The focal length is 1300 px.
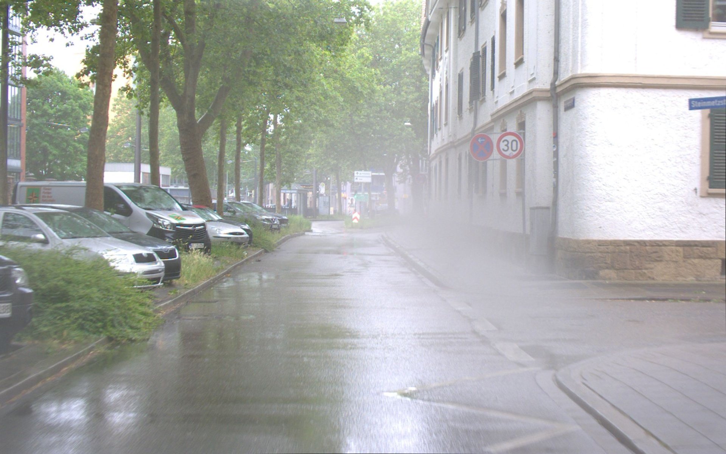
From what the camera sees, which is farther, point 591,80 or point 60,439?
point 591,80

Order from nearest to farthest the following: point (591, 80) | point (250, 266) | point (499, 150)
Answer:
point (591, 80) < point (499, 150) < point (250, 266)

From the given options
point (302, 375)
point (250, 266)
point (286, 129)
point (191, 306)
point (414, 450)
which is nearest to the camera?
point (414, 450)

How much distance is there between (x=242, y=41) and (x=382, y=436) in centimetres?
3503

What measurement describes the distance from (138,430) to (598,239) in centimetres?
1658

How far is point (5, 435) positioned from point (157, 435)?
3.28 feet

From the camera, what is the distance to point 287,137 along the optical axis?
7159 centimetres

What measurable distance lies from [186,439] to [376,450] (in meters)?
1.27

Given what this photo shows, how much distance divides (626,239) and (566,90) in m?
4.11

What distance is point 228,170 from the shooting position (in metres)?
53.4

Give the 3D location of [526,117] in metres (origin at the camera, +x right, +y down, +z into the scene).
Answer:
(3.90, -2.43, 30.40)

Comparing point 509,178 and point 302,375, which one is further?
point 509,178

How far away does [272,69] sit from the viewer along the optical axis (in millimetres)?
47104

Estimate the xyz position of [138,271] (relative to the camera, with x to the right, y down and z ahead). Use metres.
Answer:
(-2.84, 0.63, 16.56)

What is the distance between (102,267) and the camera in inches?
643

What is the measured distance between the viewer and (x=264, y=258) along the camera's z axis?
3679cm

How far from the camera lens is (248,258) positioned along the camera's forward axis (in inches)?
1319

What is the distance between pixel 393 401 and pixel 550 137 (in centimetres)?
1759

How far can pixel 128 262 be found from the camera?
53.1ft

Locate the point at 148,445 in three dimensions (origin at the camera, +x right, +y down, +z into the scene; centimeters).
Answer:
(-132, 138, 809)

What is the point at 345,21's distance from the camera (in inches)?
2112

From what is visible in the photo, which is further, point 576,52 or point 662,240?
point 576,52

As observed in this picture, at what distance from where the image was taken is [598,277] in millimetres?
24006
